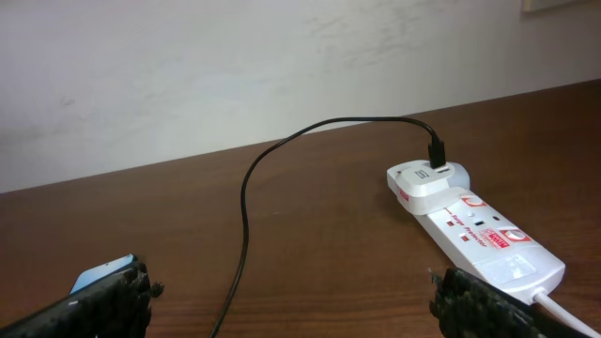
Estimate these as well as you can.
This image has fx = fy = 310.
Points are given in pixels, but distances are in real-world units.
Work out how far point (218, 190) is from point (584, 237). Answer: 462 mm
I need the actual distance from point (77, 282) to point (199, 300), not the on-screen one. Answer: 185 mm
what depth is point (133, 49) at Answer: 565 mm
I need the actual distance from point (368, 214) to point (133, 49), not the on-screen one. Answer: 519 mm
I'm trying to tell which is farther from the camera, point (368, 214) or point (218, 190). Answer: Point (218, 190)
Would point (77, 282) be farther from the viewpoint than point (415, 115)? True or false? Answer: False
